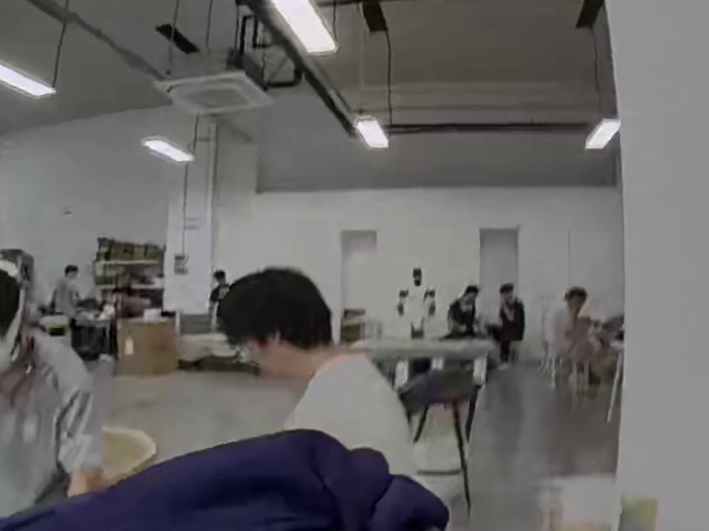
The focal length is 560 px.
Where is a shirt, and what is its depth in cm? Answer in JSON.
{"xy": [348, 402], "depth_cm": 112.0}
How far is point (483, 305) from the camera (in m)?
8.446
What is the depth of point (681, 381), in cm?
87.4
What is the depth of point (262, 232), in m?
9.053
